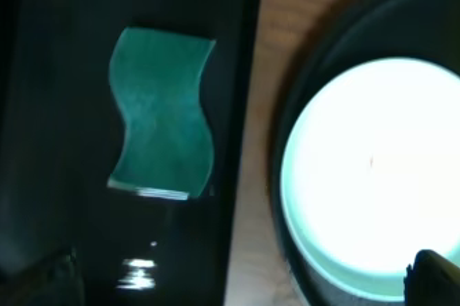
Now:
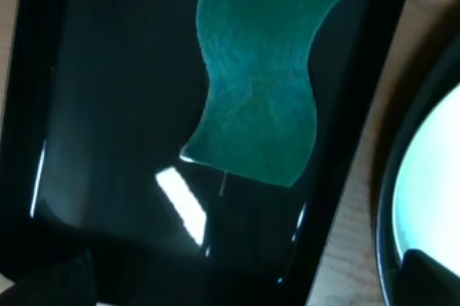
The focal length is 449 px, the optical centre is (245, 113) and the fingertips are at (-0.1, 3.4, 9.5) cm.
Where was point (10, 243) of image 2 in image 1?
out of view
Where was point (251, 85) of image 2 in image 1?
[156, 120]
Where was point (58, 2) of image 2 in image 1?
[2, 79]
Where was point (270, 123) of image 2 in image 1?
[175, 147]
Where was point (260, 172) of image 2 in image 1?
[173, 186]
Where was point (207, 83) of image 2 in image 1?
[124, 124]
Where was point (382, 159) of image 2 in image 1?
[270, 168]
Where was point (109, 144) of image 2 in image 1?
[49, 185]
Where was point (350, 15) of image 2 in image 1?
[226, 62]
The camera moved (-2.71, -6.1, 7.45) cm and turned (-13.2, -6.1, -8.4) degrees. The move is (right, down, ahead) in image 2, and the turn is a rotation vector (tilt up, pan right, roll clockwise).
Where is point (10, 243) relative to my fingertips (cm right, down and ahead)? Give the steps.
Match in image 1: out of view, so can't triangulate
Estimated depth ~ 26.4 cm
Right of the camera ~ -14.0 cm
Down from the camera ~ 7.7 cm
From the fingertips = (right, down, depth) - fingertips = (-14.0, 7.7, 26.4) - (-0.1, 3.4, 9.5) = (-13.9, 4.3, 16.9) cm
Would the fingertips close on that exact spot? no
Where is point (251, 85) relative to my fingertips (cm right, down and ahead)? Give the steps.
Match in image 1: (156, 120)
Lens distortion: small
With the camera's turn undone = (156, 120) rotated by (13.2, 6.1, 8.4) degrees = (211, 6)
Disparity in y = 6 - 85 = -79 px
Pixels from centre = 6 - 113 = -107 px
Depth = (focal length * move down - pixels from centre * move ahead) / disparity = (449 * (-6.1) - (-107) * 7.45) / (-79) = (-2738.9 - (-797.15)) / (-79) = -1941.75 / (-79) = 24.6 cm
Right of the camera = (x - centre x) * depth / focal length = (251 - 245) * 24.6 / 449 = 0.3 cm
Down from the camera = (y - centre y) * depth / focal length = (85 - 113) * 24.6 / 449 = -1.5 cm
From the fingertips = (right, down, depth) - fingertips = (0.3, -1.5, 24.6) - (-0.1, 3.4, 9.5) = (0.4, -4.9, 15.1) cm
Would the fingertips close on that exact spot? no
